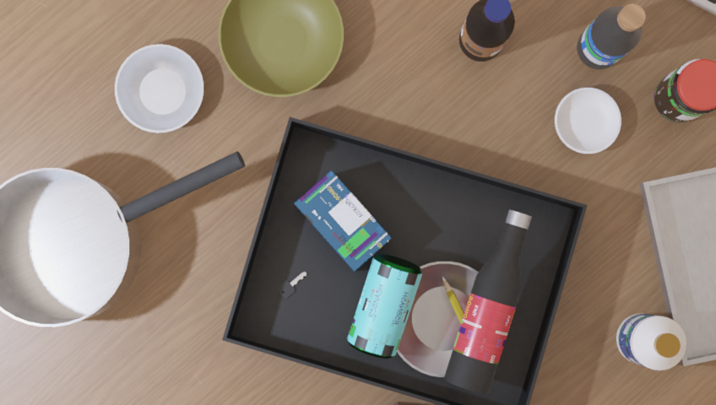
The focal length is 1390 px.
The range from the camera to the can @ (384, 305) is 5.8 feet.
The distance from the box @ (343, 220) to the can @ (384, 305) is 0.4 feet.
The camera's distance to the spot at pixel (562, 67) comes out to 6.1 feet.
